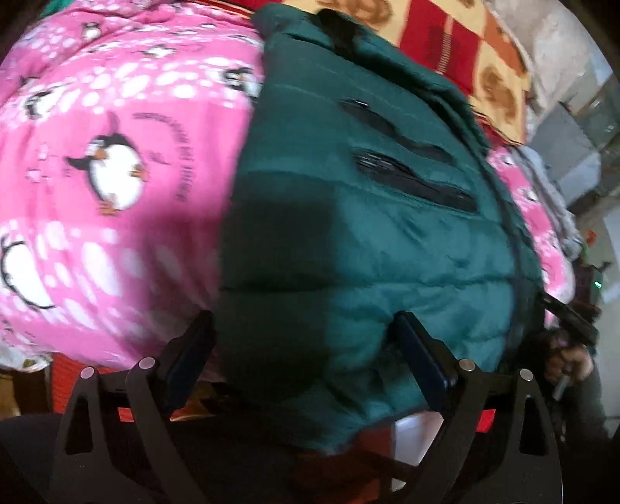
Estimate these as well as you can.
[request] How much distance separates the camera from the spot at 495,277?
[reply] 13.5 centimetres
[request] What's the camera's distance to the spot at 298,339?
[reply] 8.4 centimetres
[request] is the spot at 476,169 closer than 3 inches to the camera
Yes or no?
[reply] No
